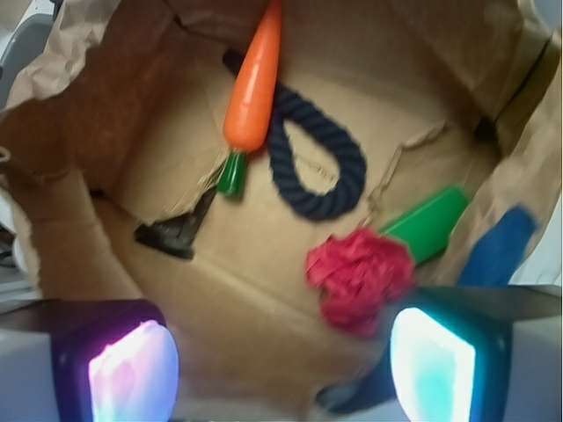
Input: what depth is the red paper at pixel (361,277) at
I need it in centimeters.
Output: The distance between the lens and the red paper at pixel (361,277) is 15.6cm.
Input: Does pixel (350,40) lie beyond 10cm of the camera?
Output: Yes
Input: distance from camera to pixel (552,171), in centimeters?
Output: Pixel (552,171) is at a depth of 8.1cm.
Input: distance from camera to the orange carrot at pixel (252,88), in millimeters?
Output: Looking through the camera, the orange carrot at pixel (252,88) is about 185mm away.
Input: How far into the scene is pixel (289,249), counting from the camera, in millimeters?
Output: The estimated depth of pixel (289,249) from the camera is 207mm.
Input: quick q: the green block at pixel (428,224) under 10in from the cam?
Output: Yes
